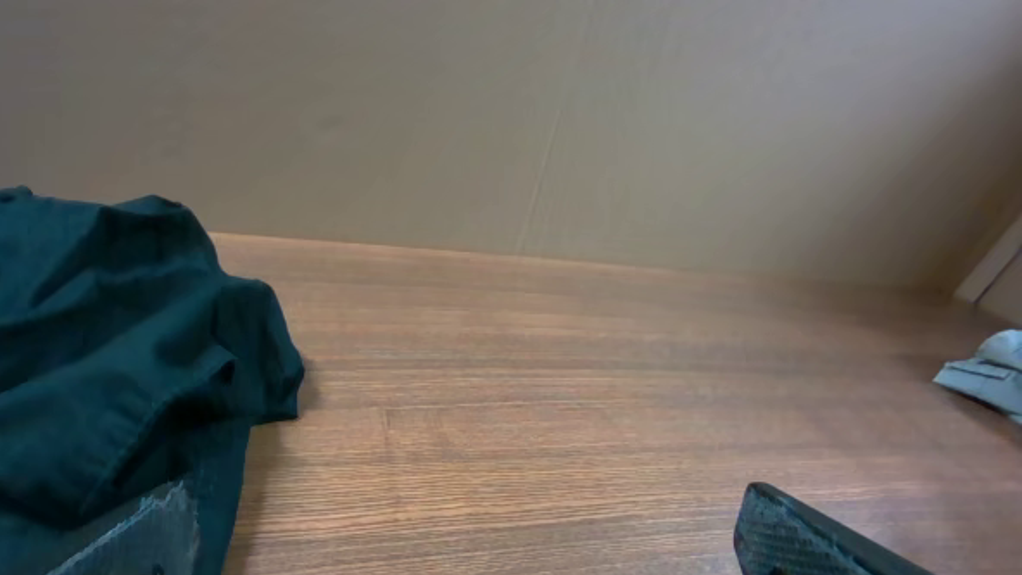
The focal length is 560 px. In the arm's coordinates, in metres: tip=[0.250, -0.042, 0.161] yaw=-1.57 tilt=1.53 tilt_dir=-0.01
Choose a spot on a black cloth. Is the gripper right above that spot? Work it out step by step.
Black cloth: at (111, 360)
Where the gripper would land: below the image
Offset right in the image ≈ -0.145 m
Offset up in the image ≈ 0.138 m
Image right, in the arm's axes = (cos(yaw), sin(yaw)) = (cos(-1.57), sin(-1.57)) = (0.001, -1.000)
Image up, in the arm's axes = (-sin(yaw), cos(yaw)) = (1.000, 0.001)
Move = offset right * image right + offset up * image up = -0.145 * (0.001, -1.000) + 0.138 * (1.000, 0.001) = (0.138, 0.145) m
Target = tip + move = (0.250, -0.042) + (0.138, 0.145) = (0.388, 0.103) m
Distance to move = sqrt(0.138^2 + 0.145^2) = 0.200 m
Lined up (within 0.02 m)? 0.200 >= 0.02, so no
